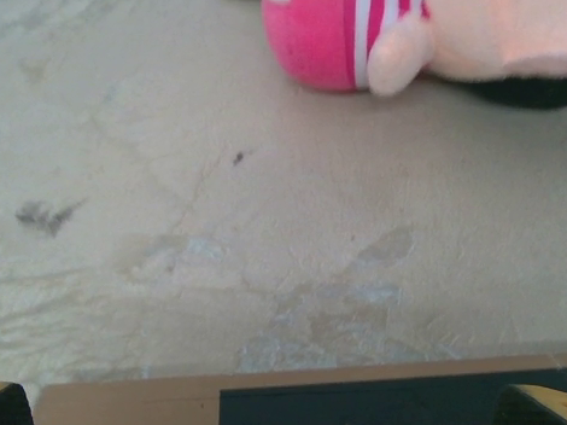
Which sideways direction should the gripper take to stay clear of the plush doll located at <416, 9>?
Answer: left
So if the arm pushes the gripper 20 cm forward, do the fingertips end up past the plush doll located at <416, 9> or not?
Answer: Yes
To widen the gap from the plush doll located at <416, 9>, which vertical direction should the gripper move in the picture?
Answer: down
